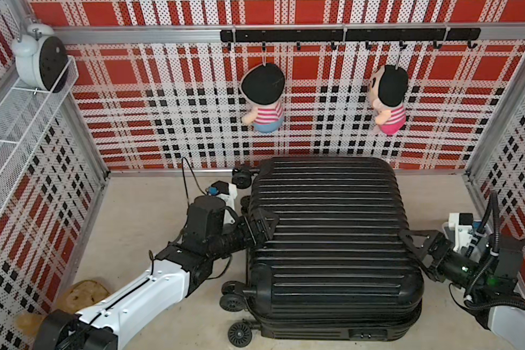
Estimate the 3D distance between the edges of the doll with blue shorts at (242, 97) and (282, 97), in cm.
9.8
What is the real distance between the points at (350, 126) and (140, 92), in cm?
61.0
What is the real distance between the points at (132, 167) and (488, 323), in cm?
108.0
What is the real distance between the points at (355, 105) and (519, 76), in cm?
41.3
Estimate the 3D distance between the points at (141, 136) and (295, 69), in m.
0.507
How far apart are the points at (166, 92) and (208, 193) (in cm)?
43.7
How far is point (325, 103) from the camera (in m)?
1.108
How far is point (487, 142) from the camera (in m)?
1.160
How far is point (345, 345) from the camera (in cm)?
88.8
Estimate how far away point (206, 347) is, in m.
0.891
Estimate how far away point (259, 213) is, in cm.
77.6
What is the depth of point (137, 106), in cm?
110.0
